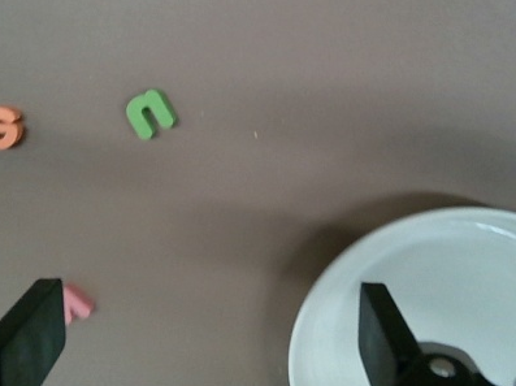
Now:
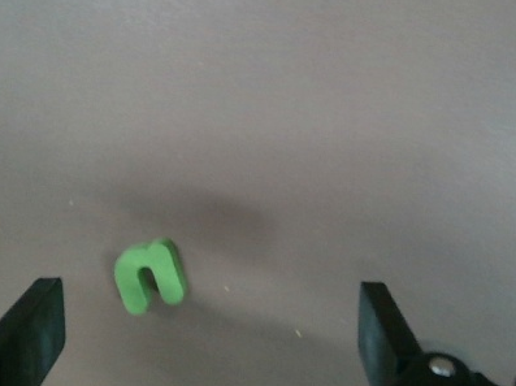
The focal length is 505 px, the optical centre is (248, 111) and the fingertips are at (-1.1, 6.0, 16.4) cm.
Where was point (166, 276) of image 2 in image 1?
[160, 110]
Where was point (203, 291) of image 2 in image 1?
[187, 118]
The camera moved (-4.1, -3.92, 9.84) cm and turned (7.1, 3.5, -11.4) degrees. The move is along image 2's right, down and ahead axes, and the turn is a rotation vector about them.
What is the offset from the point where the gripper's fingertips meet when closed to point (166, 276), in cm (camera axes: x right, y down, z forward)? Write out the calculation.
Same point in image 1: (160, 110)
Lens distortion: small
With the camera's turn undone = (160, 110) rotated by (-7.1, -3.5, 11.4) degrees = (123, 152)
Parallax in y = 152 − 276 = -124 px
Pixels from centre = 152 − 111 = 41 px
Depth = (focal length × move down − pixels from centre × move ahead) / parallax = (505 × (-3.92) − 41 × 9.84) / (-124) = (-1979.6 − 403.44) / (-124) = -2383.04 / (-124) = 19.2 cm
Right of the camera = (x − centre x) × depth / focal length = (166 − 248) × 19.2 / 505 = -3.1 cm
Down from the camera = (y − centre y) × depth / focal length = (276 − 111) × 19.2 / 505 = 6.3 cm
From the fingertips = (right, down, depth) − fingertips = (-3.1, 6.3, 19.2) − (-1.1, 6.0, 16.4) = (-2.0, 0.3, 2.8) cm
Is that point where the fingertips would close? no
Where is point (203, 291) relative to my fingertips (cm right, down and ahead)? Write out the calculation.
Same point in image 1: (187, 118)
Lens distortion: small
With the camera's turn undone = (187, 118) rotated by (-7.1, -3.5, 11.4) degrees = (149, 165)
Parallax in y = 165 − 291 = -126 px
Pixels from centre = 165 − 111 = 54 px
Depth = (focal length × move down − pixels from centre × move ahead) / parallax = (505 × (-3.92) − 54 × 9.84) / (-126) = (-1979.6 − 531.36) / (-126) = -2510.96 / (-126) = 19.9 cm
Right of the camera = (x − centre x) × depth / focal length = (203 − 248) × 19.9 / 505 = -1.8 cm
Down from the camera = (y − centre y) × depth / focal length = (291 − 111) × 19.9 / 505 = 7.1 cm
From the fingertips = (right, down, depth) − fingertips = (-1.8, 7.1, 19.9) − (-1.1, 6.0, 16.4) = (-0.7, 1.1, 3.5) cm
Is that point where the fingertips would close? no
